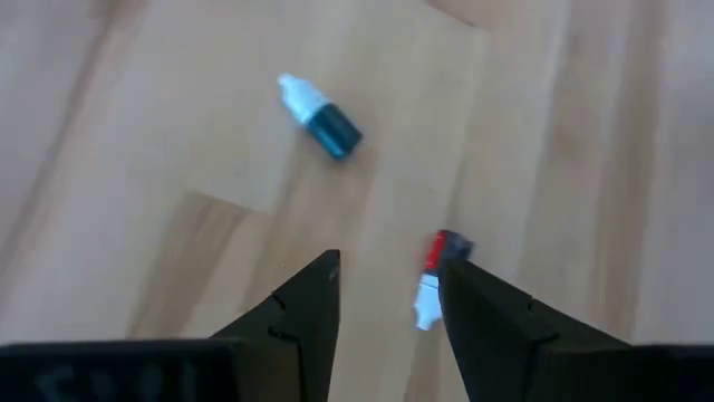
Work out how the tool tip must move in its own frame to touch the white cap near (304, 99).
left by 3.7 cm, then up by 4.4 cm, then forward by 8.2 cm

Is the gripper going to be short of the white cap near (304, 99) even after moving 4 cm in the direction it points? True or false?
true

